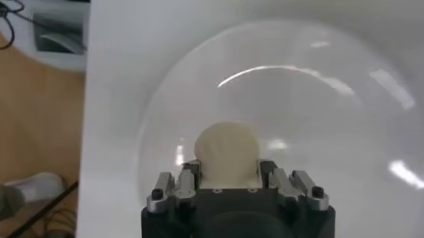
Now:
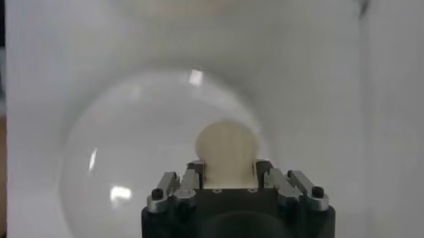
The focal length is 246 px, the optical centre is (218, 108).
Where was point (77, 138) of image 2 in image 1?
[164, 101]
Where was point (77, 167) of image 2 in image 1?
[160, 137]
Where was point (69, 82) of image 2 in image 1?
[160, 27]
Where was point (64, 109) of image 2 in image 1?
[151, 62]
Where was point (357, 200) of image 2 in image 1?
out of view
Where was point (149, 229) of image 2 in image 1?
on the gripper
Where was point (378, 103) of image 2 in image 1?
out of view
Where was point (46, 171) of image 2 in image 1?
[125, 137]
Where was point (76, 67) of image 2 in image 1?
[171, 8]
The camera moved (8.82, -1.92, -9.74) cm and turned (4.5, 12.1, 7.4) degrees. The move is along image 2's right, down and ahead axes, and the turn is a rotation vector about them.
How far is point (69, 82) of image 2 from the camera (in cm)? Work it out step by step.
Match in image 1: (160, 27)
Lens distortion: small
With the camera's turn undone = (160, 27) rotated by (-4.5, -12.1, -7.4) degrees = (94, 54)
Parallax in y = 54 - 82 = -28 px
Pixels from centre = 54 - 108 = -54 px
Depth = (focal length * move down - pixels from centre * move ahead) / parallax = (246 * (-1.92) - (-54) * (-9.74)) / (-28) = (-472.32 - 525.96) / (-28) = -998.28 / (-28) = 35.7 cm
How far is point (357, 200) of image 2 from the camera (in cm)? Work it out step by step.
Match in image 1: out of view, so can't triangulate
Depth by eye ~ 42.4 cm
